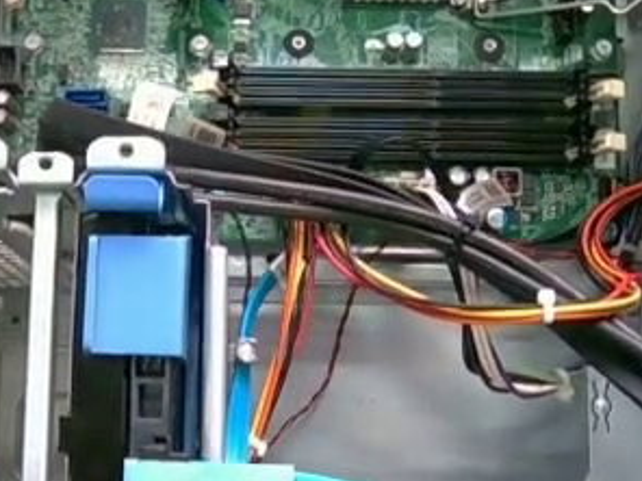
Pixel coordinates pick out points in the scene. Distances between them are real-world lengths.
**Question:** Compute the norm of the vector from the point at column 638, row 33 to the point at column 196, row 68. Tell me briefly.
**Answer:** The distance is about 18.0 centimetres.

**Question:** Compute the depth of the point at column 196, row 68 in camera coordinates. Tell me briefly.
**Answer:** I'd say 34.6 centimetres.

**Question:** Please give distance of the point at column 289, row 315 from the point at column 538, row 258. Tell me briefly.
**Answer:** Roughly 10.3 centimetres.

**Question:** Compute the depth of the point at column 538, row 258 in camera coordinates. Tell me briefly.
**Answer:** Roughly 31.9 centimetres from the viewpoint.

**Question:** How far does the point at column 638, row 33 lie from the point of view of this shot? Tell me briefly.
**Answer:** Roughly 37.5 centimetres.

